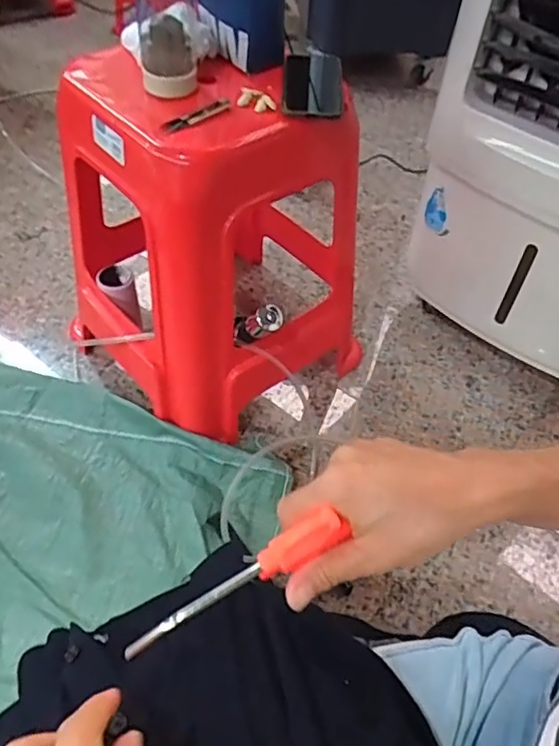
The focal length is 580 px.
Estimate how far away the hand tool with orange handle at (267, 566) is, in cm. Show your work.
Edge pixels: (124, 651), (345, 518)
Physical span ≈ 15.1 cm
Apparent span = √((345 − 124)² + (651 − 518)²) = 258 px
Distance from the camera = focal length × physical span / apparent span = 580 × 15.1 / 258 = 33.9 cm
